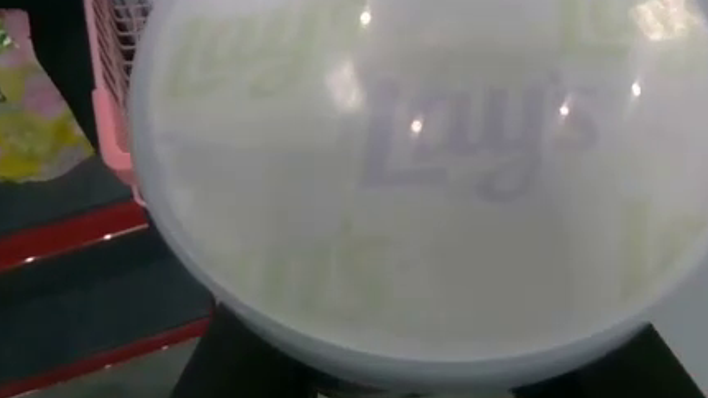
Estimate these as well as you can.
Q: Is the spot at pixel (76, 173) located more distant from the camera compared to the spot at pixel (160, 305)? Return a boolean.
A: false
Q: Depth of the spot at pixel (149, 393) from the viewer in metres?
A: 1.014
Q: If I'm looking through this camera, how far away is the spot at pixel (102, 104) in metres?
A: 0.419
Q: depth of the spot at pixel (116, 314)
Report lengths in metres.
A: 0.960
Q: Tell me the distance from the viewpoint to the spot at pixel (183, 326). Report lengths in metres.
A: 0.971
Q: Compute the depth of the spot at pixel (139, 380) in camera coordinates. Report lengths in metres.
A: 1.017
